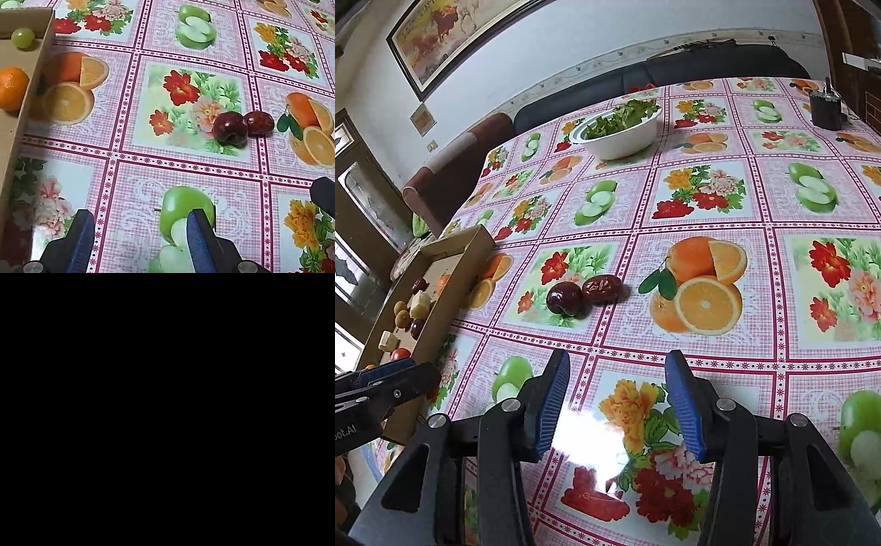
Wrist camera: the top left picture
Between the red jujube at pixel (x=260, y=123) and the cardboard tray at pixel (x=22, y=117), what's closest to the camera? The cardboard tray
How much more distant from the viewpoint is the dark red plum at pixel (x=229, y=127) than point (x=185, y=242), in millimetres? Roughly 34 millimetres
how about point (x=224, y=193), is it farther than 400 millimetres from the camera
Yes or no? No
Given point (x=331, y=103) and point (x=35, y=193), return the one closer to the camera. Point (x=35, y=193)
